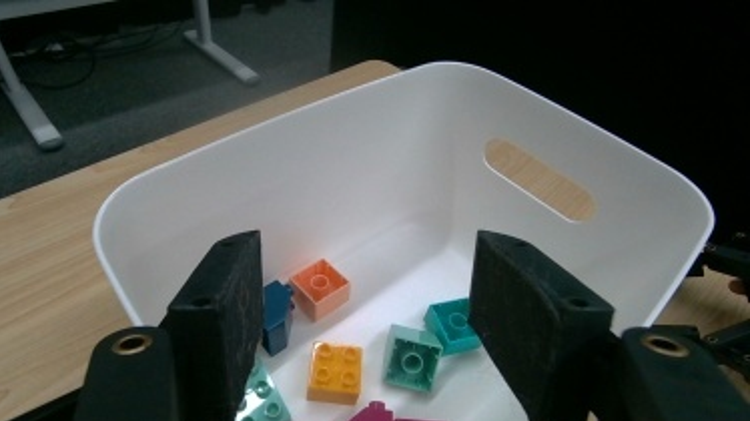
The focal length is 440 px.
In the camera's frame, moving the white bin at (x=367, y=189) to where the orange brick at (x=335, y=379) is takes 2.5 cm left, 12.3 cm down and 5.8 cm back.
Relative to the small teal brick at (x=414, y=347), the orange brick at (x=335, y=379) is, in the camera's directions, 5.1 cm left, 1.6 cm down and 1.6 cm back.
